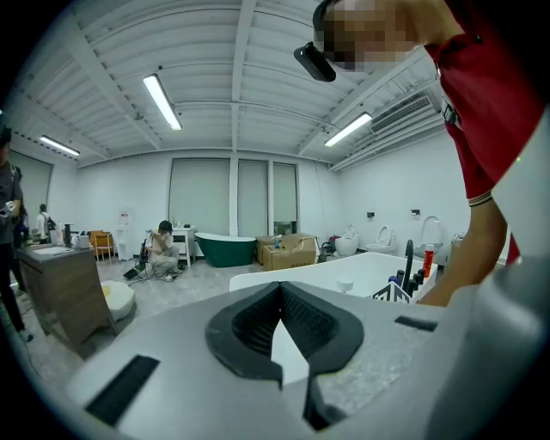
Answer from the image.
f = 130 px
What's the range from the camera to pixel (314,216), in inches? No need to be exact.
153 inches
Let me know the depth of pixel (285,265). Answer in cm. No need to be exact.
193 centimeters
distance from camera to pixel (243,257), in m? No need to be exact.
2.66 meters
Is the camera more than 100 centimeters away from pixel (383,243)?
yes
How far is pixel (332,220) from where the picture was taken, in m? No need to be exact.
4.09 meters
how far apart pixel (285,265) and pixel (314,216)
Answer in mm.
2335 millimeters
